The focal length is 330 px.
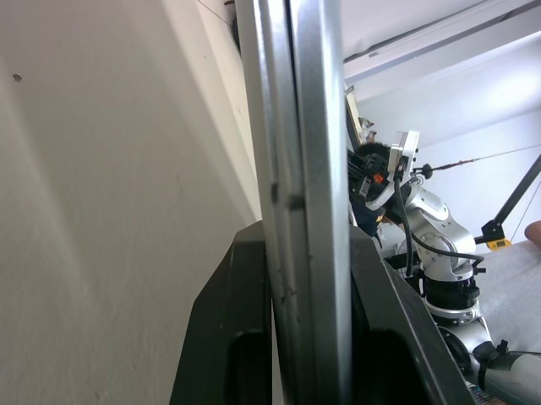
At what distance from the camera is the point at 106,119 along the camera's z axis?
0.13 m

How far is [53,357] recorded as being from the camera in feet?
0.30

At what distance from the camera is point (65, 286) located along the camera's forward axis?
0.10m

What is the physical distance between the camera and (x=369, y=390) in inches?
2.42

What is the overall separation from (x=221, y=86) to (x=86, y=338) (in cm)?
19.5

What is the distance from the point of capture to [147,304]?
122 mm

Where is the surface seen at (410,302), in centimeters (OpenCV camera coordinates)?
(2.8, 2.0, 6.5)

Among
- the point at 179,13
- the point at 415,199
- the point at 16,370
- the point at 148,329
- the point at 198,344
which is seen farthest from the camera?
the point at 415,199

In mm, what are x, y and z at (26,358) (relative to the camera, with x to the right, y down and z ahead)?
(-64, 42, 86)

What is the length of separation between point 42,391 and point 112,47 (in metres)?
0.14

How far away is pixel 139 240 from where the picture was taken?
0.13 m

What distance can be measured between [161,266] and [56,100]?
0.240 feet

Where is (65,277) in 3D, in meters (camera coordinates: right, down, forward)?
(-0.063, 0.023, 0.101)

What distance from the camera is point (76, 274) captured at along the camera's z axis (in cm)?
10.4

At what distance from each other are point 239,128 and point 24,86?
0.16m

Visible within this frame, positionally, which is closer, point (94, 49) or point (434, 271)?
point (94, 49)

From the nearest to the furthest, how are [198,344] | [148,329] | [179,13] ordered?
[198,344] < [148,329] < [179,13]

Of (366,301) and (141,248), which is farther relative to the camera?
(141,248)

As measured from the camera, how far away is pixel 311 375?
6.1cm

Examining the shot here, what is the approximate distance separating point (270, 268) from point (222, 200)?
5.20 inches

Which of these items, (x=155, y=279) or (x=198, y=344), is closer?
(x=198, y=344)

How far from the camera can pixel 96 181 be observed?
0.398ft

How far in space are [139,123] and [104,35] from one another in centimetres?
4.3
